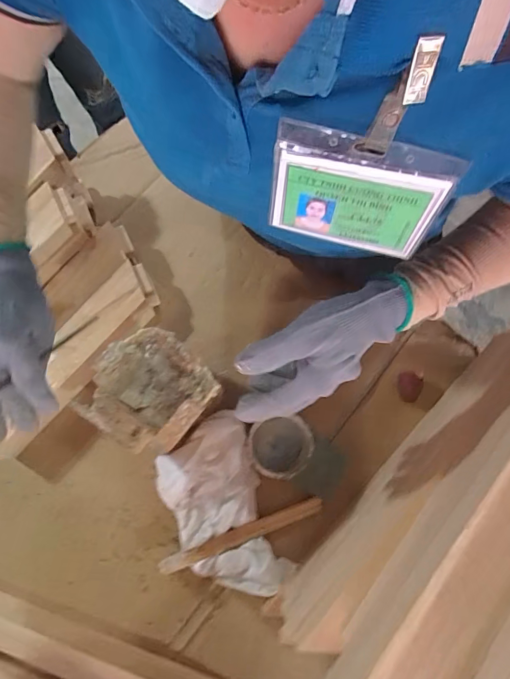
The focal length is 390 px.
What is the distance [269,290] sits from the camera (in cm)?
60.8

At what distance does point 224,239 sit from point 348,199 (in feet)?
1.358

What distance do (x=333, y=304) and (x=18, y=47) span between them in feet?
1.059

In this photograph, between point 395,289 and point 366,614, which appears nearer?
point 395,289

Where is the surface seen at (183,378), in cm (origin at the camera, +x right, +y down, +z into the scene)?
(-8.2, 4.5, 44.6)

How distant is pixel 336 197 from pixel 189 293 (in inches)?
15.65

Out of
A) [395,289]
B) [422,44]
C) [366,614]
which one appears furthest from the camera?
[366,614]

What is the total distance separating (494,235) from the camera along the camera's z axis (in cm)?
30.9

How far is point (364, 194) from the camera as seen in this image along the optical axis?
0.759ft

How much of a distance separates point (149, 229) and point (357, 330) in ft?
1.503

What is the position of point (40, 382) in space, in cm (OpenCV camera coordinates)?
(-18.0, 3.6, 33.1)

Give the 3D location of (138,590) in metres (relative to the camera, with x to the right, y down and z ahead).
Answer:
(-0.149, 0.320, 0.501)

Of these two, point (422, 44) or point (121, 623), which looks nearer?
point (422, 44)

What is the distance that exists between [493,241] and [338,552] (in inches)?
13.84

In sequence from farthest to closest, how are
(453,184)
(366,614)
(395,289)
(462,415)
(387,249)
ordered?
(462,415) > (366,614) > (395,289) > (387,249) > (453,184)

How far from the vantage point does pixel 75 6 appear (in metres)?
0.247

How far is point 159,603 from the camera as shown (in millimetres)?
500

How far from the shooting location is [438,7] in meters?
0.146

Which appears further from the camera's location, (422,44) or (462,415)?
(462,415)

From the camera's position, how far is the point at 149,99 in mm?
260

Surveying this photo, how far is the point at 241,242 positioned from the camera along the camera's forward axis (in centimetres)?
63.1

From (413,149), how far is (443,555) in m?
0.284

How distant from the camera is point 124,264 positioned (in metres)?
0.566
